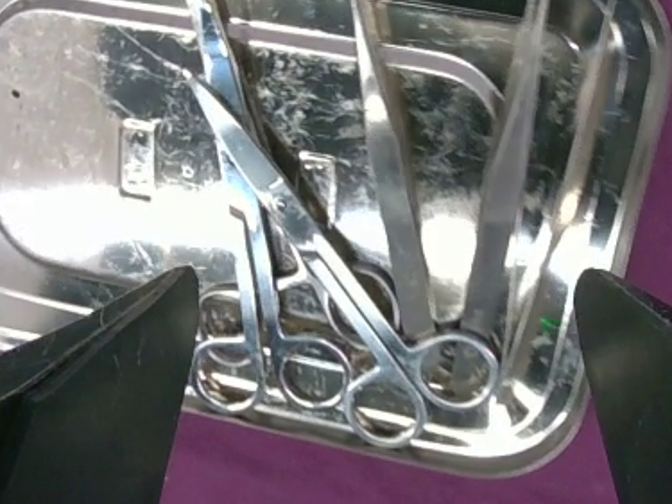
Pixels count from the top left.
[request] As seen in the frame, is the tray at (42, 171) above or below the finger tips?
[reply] Above.
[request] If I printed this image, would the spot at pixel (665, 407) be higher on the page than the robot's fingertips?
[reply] No.
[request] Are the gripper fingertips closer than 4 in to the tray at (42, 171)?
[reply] No.
